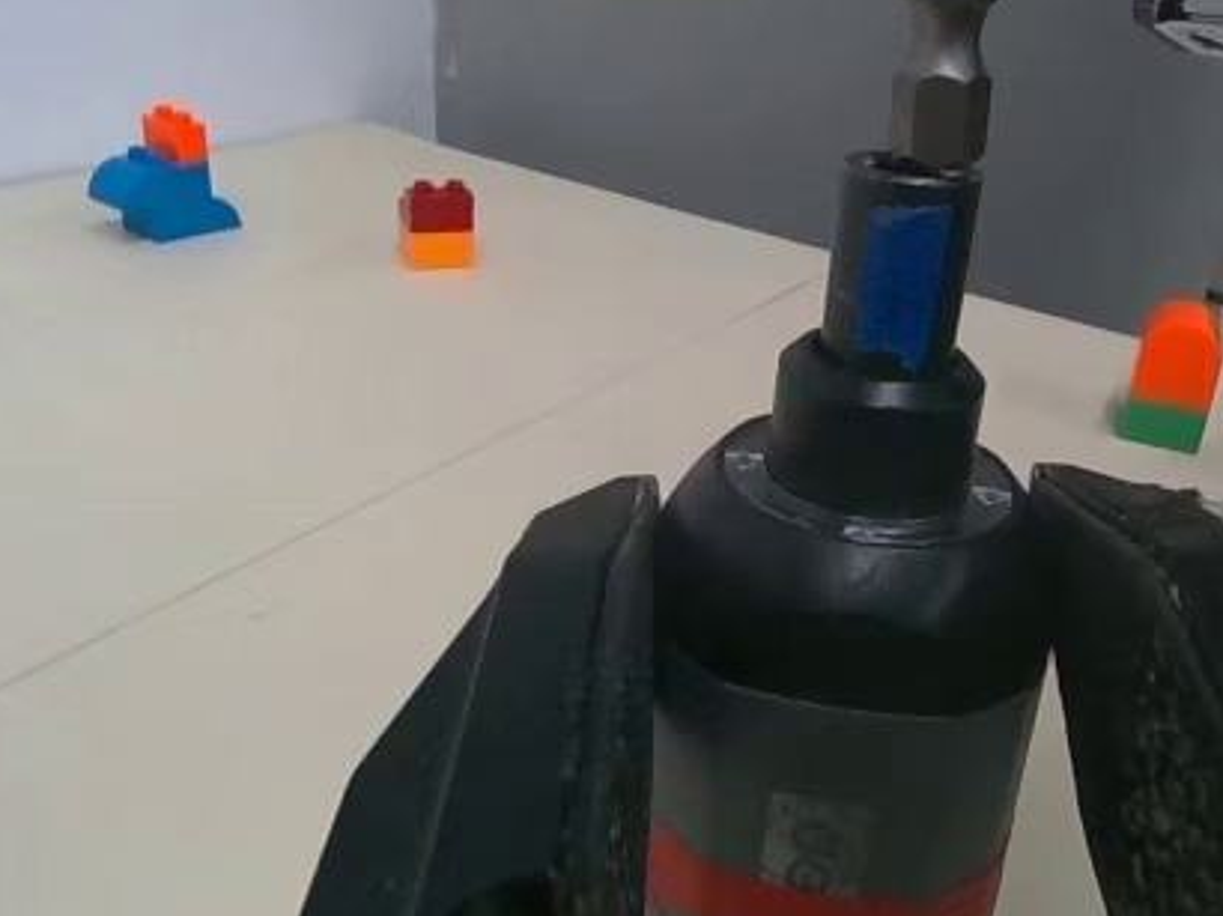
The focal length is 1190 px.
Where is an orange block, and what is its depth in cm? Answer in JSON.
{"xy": [1176, 371], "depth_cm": 46.5}
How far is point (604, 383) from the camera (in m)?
0.495
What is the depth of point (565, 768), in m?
0.064
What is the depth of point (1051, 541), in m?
0.094
